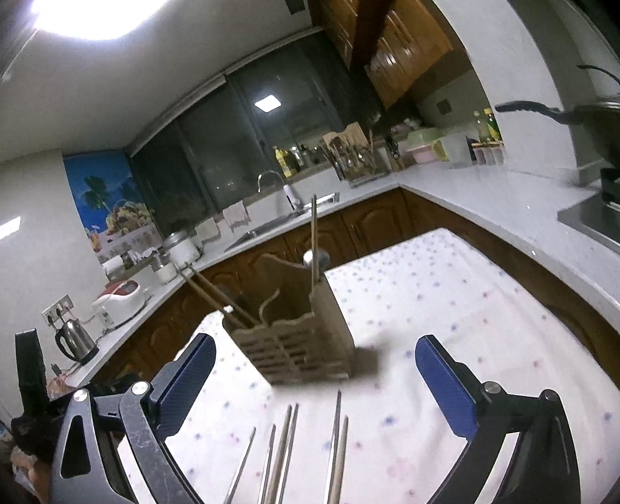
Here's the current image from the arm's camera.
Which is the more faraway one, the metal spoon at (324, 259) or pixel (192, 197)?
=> pixel (192, 197)
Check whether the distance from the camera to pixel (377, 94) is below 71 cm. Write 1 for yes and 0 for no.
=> 0
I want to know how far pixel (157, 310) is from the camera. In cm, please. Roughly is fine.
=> 116 cm
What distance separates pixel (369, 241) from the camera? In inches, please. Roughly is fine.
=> 53 in
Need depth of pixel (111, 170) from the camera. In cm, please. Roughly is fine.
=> 172 cm
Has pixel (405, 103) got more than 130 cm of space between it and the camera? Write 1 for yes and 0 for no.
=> 1
